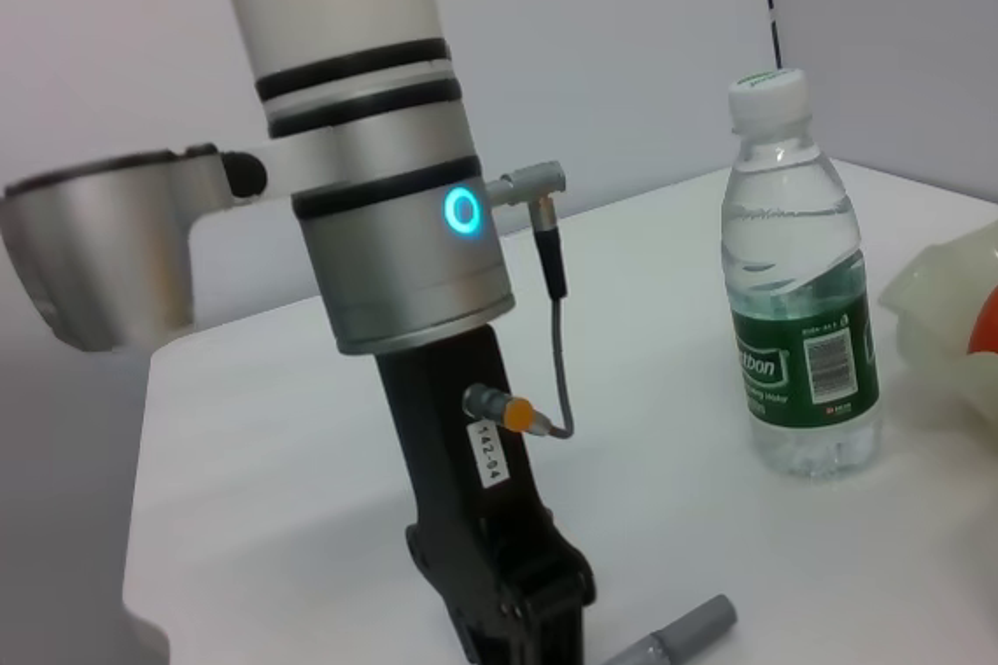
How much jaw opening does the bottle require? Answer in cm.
5.9 centimetres
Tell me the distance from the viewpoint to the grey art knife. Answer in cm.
38.2 centimetres
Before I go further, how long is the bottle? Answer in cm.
17.9 centimetres
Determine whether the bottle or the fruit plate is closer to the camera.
the bottle
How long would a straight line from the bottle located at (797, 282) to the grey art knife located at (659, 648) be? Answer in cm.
16.1 centimetres
